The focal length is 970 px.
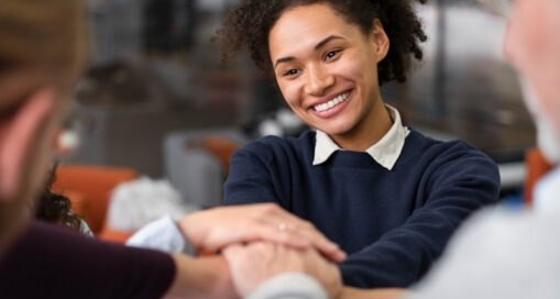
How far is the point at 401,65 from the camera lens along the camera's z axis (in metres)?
2.07

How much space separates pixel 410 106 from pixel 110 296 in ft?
24.1

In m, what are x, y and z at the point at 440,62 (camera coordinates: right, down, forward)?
(1.35, -0.73, 8.13)

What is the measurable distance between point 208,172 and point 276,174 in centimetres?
443

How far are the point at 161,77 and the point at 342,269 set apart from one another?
681cm

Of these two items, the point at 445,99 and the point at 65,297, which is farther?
the point at 445,99

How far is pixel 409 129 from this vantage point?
1905 mm

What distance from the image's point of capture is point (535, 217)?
0.75m

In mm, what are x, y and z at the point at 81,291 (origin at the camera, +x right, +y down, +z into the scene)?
(-209, 150, 1024)

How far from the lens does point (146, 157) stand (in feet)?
26.1

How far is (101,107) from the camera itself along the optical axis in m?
7.62

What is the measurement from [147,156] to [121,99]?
1.77ft

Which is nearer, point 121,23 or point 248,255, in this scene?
point 248,255

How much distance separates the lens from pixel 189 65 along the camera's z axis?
7.89 m

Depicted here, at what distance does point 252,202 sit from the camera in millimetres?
1673

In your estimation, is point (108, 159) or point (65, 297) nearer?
point (65, 297)

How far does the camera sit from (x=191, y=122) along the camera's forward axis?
802cm

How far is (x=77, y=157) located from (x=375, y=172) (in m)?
6.16

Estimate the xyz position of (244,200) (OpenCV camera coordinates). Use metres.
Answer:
(-0.06, 0.09, 1.68)

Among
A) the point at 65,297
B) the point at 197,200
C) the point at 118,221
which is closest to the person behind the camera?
the point at 65,297

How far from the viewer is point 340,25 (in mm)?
1878

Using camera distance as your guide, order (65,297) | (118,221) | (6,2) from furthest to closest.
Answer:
(118,221) → (65,297) → (6,2)

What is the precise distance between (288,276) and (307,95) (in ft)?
2.95
